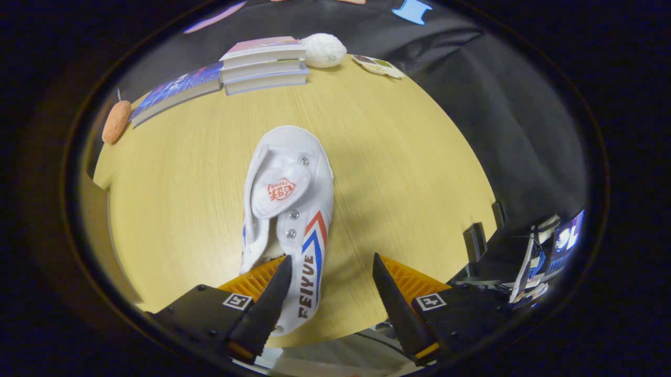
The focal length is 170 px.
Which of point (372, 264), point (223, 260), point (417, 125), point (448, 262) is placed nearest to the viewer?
point (223, 260)

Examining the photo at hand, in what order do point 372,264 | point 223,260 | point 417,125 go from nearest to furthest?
point 223,260 → point 372,264 → point 417,125

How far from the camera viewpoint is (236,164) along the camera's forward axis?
0.20 m

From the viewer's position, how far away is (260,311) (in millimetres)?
63

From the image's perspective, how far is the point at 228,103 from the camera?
8.87 inches

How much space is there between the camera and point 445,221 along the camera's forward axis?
0.817 ft

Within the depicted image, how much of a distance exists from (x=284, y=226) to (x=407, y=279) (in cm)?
10.6

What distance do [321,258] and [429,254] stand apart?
0.571ft

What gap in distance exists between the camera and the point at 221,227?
6.45 inches

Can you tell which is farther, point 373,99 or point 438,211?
point 373,99

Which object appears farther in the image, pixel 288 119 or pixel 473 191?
pixel 473 191

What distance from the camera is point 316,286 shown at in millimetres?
132

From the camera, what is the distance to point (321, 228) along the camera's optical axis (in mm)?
148

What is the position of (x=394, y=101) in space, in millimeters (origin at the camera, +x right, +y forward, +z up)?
(133, 342, 260)

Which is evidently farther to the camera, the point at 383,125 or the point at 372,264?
the point at 383,125

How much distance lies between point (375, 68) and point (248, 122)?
418 millimetres

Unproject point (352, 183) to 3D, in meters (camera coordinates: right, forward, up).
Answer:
(0.017, 0.227, 0.018)

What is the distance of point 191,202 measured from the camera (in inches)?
6.30

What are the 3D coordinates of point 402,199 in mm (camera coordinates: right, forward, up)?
(92, 239, -8)

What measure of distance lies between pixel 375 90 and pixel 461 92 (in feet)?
2.15

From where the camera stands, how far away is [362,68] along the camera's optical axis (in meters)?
0.39

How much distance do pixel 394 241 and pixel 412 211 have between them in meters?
0.06

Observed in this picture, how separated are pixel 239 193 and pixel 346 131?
19.1 cm
